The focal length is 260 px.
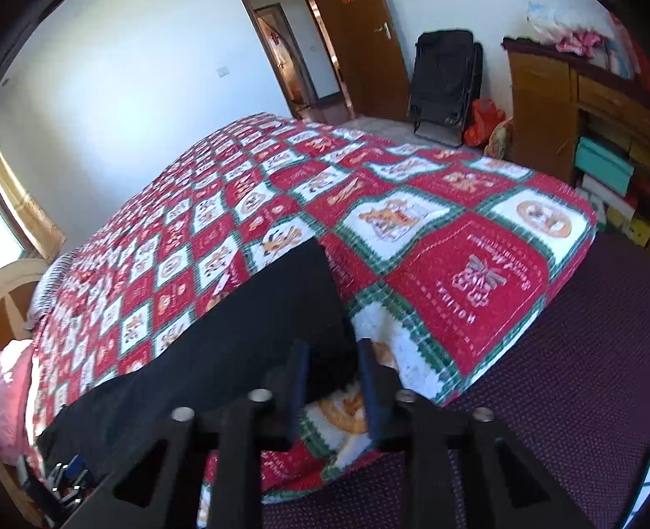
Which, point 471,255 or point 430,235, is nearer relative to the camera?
point 471,255

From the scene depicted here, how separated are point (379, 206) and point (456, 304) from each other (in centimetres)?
12.9

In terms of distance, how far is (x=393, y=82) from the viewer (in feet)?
6.155

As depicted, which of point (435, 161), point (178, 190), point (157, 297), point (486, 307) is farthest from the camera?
point (178, 190)

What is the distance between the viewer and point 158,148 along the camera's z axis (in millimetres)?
1823

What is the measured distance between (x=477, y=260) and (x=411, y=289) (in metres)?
0.049

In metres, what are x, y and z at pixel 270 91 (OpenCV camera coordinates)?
(-0.529, -1.660, 2.033)

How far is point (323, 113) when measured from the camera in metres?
3.498

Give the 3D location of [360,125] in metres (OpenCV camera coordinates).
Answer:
(0.368, -1.495, 2.457)

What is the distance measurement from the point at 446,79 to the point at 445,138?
46.8 cm

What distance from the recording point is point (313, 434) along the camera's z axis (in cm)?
12.0

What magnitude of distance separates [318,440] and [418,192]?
0.222 metres

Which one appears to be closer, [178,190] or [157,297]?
[157,297]

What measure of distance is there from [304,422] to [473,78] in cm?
194.2

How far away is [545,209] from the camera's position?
15.4 cm

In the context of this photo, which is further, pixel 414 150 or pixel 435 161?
pixel 414 150

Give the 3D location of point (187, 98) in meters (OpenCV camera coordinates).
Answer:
(-1.225, -1.497, 1.716)

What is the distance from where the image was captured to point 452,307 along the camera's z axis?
131 millimetres

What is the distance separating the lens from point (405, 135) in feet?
6.296

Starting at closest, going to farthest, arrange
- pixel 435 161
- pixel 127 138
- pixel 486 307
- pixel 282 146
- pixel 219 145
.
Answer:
pixel 486 307 < pixel 435 161 < pixel 282 146 < pixel 219 145 < pixel 127 138

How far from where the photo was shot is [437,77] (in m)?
1.373

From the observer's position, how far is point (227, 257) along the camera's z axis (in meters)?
0.348

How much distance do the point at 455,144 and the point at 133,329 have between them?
1.977 meters
